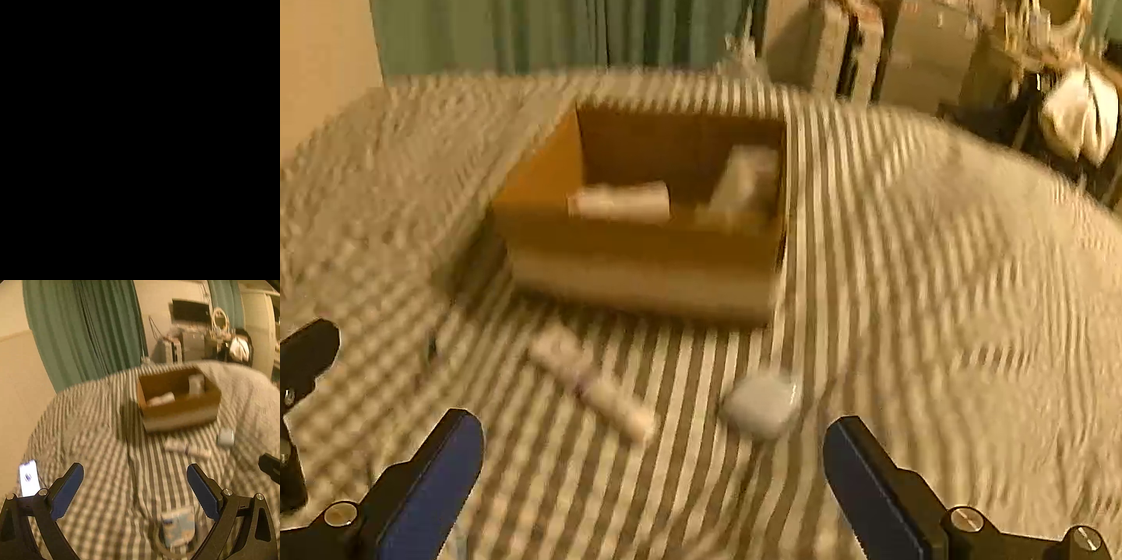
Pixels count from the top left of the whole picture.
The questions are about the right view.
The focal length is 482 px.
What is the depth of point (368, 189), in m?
0.441
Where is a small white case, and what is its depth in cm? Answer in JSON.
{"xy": [763, 404], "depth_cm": 33.1}
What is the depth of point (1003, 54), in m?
1.580
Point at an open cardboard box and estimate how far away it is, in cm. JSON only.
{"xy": [648, 262], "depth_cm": 34.6}
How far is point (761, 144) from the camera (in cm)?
45.4
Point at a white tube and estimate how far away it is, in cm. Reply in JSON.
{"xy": [597, 386], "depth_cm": 33.1}
